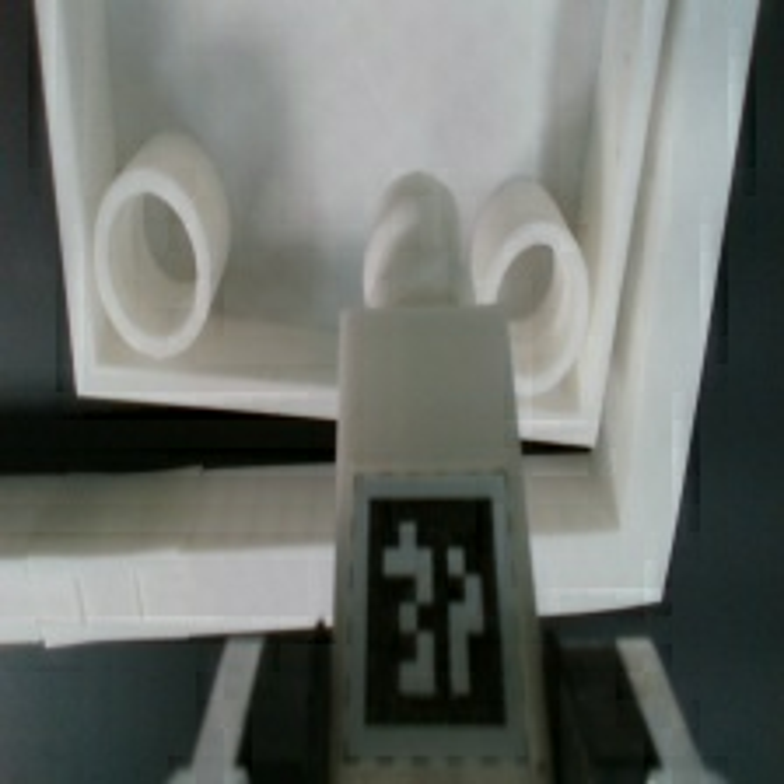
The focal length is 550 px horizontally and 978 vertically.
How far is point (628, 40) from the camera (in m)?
0.162
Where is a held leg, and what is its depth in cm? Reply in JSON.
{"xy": [428, 491], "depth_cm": 8.9}
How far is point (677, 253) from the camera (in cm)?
16.8
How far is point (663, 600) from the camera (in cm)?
24.0
